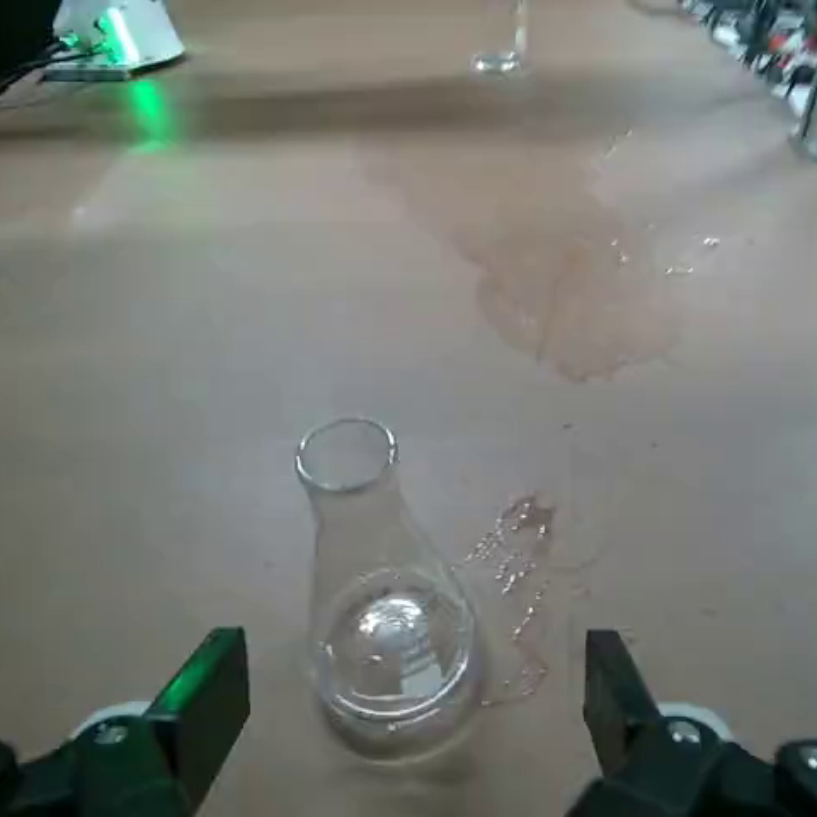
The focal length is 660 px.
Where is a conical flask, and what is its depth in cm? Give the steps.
Location: (395, 659)
Opposite edges: (312, 600), (450, 573)
Size in the image = √((450 - 312)² + (600 - 573)²) = 141 px
Actual size ≈ 7.6 cm
Depth = focal length · actual size / size in the image = 660 · 7.6 / 141 = 35.6 cm
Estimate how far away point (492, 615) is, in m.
0.342
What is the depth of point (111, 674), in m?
0.329
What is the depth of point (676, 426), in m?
0.435
